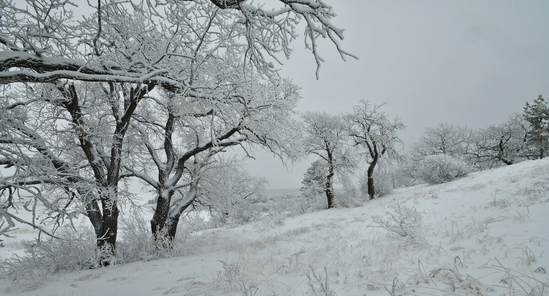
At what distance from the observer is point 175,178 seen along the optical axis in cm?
720

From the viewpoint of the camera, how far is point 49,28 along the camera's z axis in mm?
3395

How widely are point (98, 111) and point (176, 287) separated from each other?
5211 mm

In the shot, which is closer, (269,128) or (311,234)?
(269,128)

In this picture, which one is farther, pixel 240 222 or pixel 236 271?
pixel 240 222

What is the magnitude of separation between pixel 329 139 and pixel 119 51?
14181 millimetres

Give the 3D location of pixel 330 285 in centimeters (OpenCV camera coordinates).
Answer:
(75, 184, 279)

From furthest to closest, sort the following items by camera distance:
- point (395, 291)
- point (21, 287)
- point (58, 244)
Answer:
1. point (58, 244)
2. point (21, 287)
3. point (395, 291)

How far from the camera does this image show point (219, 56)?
13.4 feet

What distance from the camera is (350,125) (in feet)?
52.6

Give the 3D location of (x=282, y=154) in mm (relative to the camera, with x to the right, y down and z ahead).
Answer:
(263, 199, 6480)

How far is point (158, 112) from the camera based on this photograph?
7.26 metres

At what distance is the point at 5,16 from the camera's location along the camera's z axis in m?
3.33

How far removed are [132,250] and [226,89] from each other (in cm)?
549

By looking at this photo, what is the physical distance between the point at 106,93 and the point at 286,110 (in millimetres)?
5401

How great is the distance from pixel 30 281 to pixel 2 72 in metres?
4.08

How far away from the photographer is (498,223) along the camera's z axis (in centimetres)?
391

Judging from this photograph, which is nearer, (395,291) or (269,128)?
(395,291)

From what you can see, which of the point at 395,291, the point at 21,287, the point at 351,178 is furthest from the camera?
the point at 351,178

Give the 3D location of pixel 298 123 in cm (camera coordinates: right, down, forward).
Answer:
(90, -91, 781)

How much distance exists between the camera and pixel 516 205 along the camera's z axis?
177 inches

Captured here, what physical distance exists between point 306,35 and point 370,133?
566 inches

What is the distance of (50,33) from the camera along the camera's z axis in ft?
10.3
